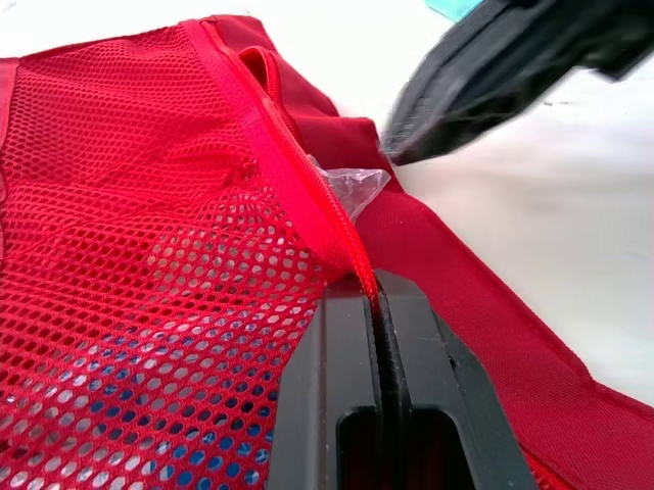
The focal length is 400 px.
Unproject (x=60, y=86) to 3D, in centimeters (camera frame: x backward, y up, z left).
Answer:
(-18.3, 7.3, 12.2)

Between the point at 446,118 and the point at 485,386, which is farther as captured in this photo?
the point at 446,118

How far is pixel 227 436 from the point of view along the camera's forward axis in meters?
0.084

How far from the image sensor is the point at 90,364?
98mm

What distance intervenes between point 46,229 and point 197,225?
0.173 feet

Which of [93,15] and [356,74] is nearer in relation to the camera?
[356,74]

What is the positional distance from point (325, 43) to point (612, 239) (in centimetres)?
20.6

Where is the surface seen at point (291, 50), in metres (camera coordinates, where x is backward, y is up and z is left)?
(-0.260, 0.127, 0.023)

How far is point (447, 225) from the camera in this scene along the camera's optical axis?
15.3cm

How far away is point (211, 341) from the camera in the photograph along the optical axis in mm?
101

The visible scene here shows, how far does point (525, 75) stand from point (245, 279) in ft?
0.317

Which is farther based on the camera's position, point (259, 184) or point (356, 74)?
point (356, 74)

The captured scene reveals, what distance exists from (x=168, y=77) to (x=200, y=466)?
6.61 inches

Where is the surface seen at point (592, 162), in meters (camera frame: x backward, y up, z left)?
(-0.171, 0.036, -0.114)

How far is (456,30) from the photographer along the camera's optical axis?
0.413 ft

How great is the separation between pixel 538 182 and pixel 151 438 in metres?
0.163

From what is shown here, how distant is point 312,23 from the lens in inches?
11.27

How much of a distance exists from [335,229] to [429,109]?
54 millimetres

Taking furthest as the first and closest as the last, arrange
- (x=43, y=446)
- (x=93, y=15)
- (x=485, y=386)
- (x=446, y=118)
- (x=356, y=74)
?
(x=93, y=15), (x=356, y=74), (x=446, y=118), (x=43, y=446), (x=485, y=386)

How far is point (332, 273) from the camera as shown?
101 mm

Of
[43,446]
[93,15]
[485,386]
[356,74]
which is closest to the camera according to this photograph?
[485,386]

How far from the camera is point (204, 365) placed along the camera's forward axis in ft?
0.317

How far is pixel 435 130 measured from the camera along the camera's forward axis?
123mm
